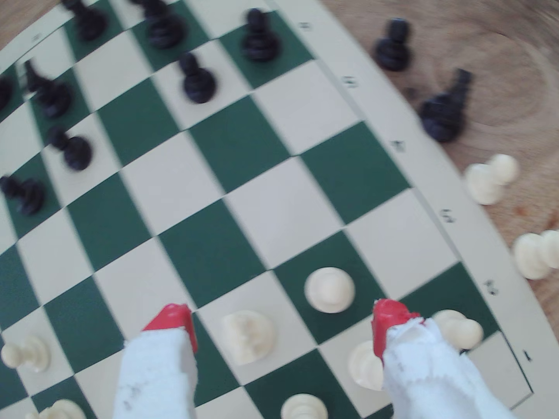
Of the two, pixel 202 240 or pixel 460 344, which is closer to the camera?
pixel 460 344

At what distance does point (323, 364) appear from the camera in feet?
0.62

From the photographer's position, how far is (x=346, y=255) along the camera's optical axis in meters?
0.20

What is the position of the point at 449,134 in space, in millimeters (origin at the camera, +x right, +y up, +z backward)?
(77, 35, -206)

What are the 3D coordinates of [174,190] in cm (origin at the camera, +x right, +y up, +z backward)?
(-4.7, 0.9, -20.9)

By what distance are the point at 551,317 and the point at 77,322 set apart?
0.730 feet

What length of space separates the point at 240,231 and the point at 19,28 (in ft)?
0.67

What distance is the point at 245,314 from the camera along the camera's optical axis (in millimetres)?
190

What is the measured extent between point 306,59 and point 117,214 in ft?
0.38

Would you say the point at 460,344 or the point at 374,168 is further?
the point at 374,168

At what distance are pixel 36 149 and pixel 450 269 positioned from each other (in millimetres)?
213

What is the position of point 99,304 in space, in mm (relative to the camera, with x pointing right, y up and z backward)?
(-83, -42, -198)

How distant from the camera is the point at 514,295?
7.59 inches

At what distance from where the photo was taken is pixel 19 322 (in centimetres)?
19.7

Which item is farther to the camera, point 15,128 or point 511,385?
point 15,128

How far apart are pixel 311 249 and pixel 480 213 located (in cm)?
7.8

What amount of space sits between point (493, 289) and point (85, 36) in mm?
246

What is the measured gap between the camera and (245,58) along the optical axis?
222mm

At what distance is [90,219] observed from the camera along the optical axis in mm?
207

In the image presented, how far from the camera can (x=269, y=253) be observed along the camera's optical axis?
0.20 meters

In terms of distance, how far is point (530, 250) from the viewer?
18.7cm
